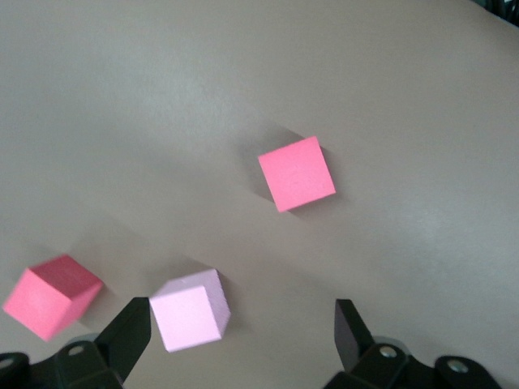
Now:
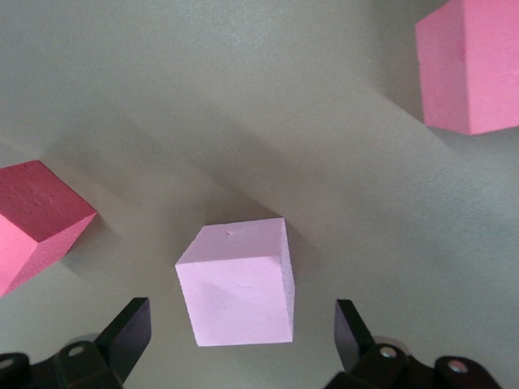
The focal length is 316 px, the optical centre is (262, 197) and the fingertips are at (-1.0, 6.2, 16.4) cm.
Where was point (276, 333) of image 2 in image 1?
[210, 333]
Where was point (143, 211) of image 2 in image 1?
[131, 276]
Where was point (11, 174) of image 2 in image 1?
[53, 264]
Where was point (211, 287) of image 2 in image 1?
[171, 311]
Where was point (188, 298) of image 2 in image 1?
[159, 320]
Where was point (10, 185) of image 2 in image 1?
[53, 269]
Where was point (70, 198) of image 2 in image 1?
[86, 274]
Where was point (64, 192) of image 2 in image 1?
[82, 271]
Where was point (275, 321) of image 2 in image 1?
[208, 325]
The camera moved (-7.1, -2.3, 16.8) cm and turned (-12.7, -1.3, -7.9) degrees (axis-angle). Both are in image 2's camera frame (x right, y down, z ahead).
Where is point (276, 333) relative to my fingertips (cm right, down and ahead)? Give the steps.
In image 1: (210, 333)
Lens distortion: small
Without the rotation = (210, 333) rotated by (12.7, 1.3, 7.9) degrees = (208, 249)
Parallax in y = 249 - 333 = -84 px
Pixels from centre = 249 - 197 = 52 px
Depth = (focal length · move down - pixels from centre · move ahead) / parallax = (316 · (-2.3) - 52 · 16.8) / (-84) = (-726.8 - 873.6) / (-84) = -1600.4 / (-84) = 19.1 cm
Right of the camera = (x - centre x) · depth / focal length = (276 - 262) · 19.1 / 316 = 0.8 cm
Down from the camera = (y - centre y) · depth / focal length = (333 - 197) · 19.1 / 316 = 8.2 cm
From the fingertips = (right, down, depth) - fingertips = (0.8, 8.2, 19.1) - (-1.0, 6.2, 16.4) = (1.8, 2.0, 2.7) cm
Is that point where the fingertips would close? no
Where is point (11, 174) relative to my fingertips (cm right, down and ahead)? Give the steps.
In image 1: (53, 264)
Lens distortion: small
Without the rotation = (53, 264) rotated by (12.7, 1.3, 7.9) degrees = (63, 165)
Parallax in x = 63 - 11 = 52 px
Pixels from centre = 63 - 262 = -199 px
Depth = (focal length · move right - pixels from centre · move ahead) / parallax = (316 · (-7.1) - (-199) · 16.8) / 52 = (-2243.6 - (-3343.2)) / 52 = 1099.6 / 52 = 21.1 cm
Right of the camera ≈ -16.9 cm
Down from the camera ≈ -1.6 cm
From the fingertips = (right, down, depth) - fingertips = (-16.9, -1.6, 21.1) - (-1.0, 6.2, 16.4) = (-15.9, -7.8, 4.7) cm
Is that point where the fingertips would close? no
